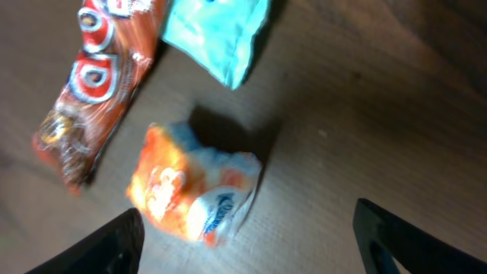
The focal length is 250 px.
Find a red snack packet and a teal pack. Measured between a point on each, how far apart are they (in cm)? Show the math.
Red snack packet: at (119, 22), depth ≈ 12.8 cm
Teal pack: at (211, 27), depth ≈ 12.1 cm
Gap across the image ≈ 5.0 cm
Depth gap = 12.8 - 12.1 = 0.7 cm
Total distance = √(gap across the image² + depth gap²) = √(5.0² + 0.7²) = 5.0 cm
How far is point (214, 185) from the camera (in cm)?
11.6
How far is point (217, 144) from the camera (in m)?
0.153
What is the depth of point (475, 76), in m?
0.118
